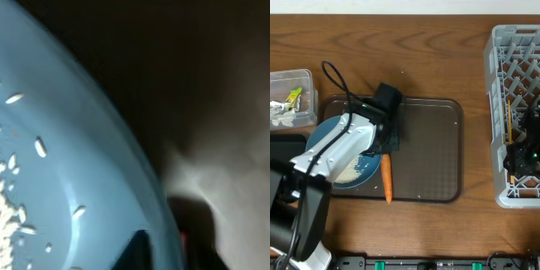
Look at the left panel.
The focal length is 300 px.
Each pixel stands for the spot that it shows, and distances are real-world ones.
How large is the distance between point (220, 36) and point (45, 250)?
0.100 metres

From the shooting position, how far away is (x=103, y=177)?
0.344 ft

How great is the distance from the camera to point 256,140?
11.1 cm

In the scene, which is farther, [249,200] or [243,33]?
[249,200]

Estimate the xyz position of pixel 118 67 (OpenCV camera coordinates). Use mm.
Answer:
(-5, -23, 105)

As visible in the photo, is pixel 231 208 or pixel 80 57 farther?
pixel 231 208

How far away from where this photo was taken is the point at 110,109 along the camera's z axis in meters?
0.101

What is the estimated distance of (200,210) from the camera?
12.2cm

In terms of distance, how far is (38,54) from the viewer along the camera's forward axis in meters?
0.095

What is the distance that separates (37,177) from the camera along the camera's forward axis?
107 millimetres

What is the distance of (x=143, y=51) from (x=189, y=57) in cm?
1.6

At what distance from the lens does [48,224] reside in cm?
11.3

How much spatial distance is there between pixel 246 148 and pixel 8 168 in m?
0.085

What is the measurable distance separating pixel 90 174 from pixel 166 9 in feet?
0.198

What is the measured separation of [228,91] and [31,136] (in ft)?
0.225

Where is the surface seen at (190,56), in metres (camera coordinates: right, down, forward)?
(0.019, -0.027, 0.103)

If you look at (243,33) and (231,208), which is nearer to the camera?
(243,33)

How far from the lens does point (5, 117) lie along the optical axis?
0.100 metres

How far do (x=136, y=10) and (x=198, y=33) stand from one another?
22 mm

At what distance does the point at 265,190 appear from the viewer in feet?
0.385

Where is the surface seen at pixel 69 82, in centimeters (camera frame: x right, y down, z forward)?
(-2.0, -1.6, 9.7)
